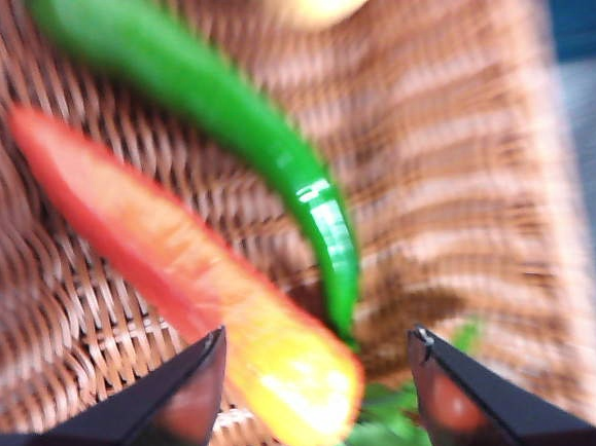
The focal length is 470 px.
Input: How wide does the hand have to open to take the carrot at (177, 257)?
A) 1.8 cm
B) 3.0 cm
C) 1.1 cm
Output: B
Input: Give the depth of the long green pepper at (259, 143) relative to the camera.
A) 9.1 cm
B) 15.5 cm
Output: B
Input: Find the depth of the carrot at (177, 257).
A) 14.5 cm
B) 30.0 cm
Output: A
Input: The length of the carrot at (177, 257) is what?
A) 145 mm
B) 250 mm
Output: A
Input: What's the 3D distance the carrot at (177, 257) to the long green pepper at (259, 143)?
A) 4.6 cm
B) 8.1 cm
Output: A
